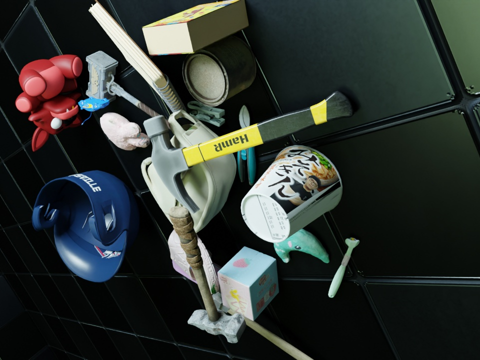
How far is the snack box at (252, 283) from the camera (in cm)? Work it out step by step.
Endpoints: (248, 247), (248, 319)
True size ~ 14.2 cm
Size in the image = 319 - 247 = 72 px
Focal length ~ 460 px
Distance = focal length * true size / size in the image = 460 * 14.2 / 72 = 90.7 cm
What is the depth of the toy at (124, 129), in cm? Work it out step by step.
Endpoints: (107, 112), (144, 147)
True size ~ 10.9 cm
Size in the image = sqrt((144 - 107)**2 + (147 - 112)**2) = 51 px
Distance = focal length * true size / size in the image = 460 * 10.9 / 51 = 98.3 cm
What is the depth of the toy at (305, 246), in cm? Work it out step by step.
Endpoints: (274, 249), (326, 250)
True size ~ 9.2 cm
Size in the image = sqrt((326 - 274)**2 + (250 - 249)**2) = 52 px
Distance = focal length * true size / size in the image = 460 * 9.2 / 52 = 81.4 cm
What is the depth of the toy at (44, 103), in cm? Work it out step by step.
Endpoints: (36, 59), (36, 150)
True size ~ 20.5 cm
Size in the image = 150 - 59 = 91 px
Distance = focal length * true size / size in the image = 460 * 20.5 / 91 = 103.6 cm
